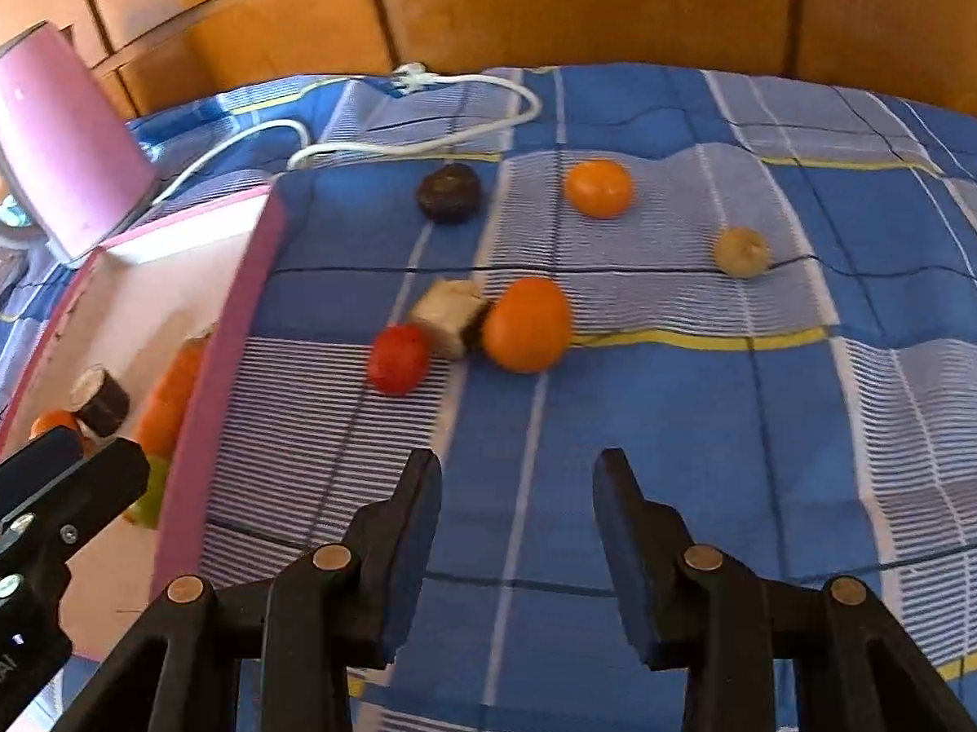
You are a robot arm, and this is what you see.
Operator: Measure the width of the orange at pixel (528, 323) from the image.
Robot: 38 mm, roughly.
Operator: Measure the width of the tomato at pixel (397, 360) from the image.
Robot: 25 mm, roughly.
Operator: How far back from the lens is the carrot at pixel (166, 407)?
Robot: Around 187 mm.
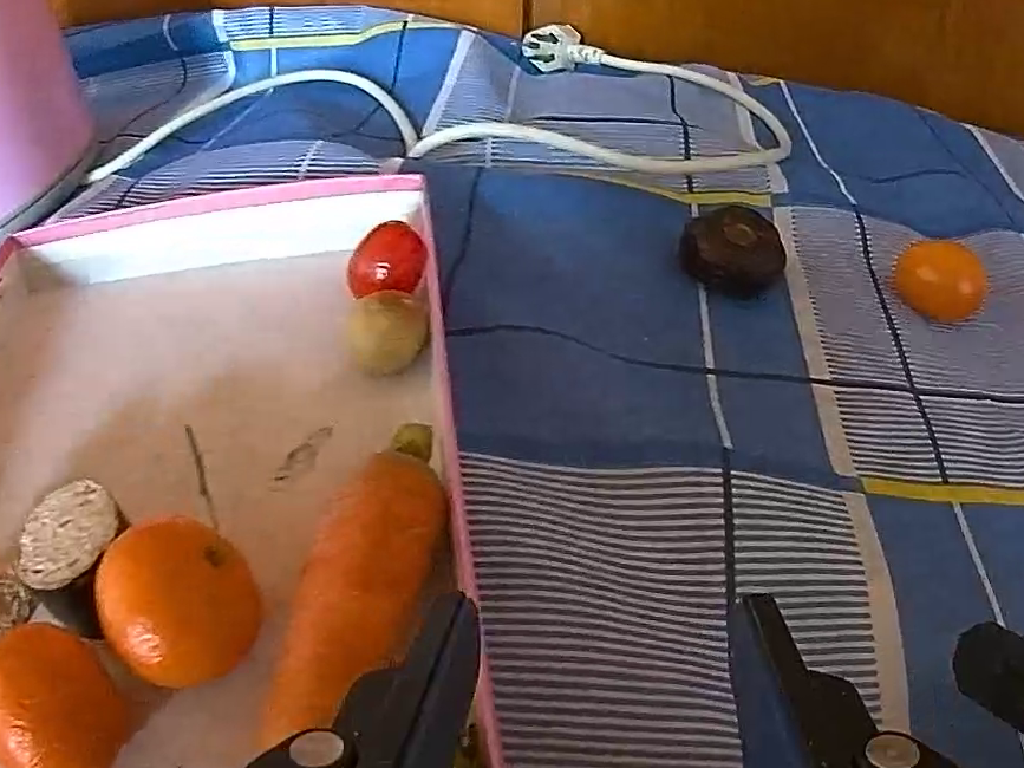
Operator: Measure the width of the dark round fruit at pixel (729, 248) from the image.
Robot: 40 mm, roughly.
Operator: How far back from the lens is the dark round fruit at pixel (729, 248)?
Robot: Around 262 mm.
